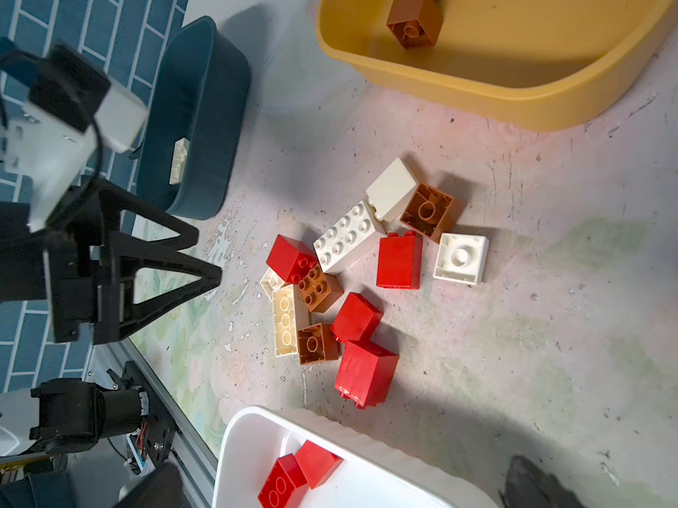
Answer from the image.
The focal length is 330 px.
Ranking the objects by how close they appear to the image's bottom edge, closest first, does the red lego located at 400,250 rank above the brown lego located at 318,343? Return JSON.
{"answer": "no"}
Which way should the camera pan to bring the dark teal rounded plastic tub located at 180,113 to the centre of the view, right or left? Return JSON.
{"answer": "left"}
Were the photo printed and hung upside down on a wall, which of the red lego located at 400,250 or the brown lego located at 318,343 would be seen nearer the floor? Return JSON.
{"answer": "the red lego"}
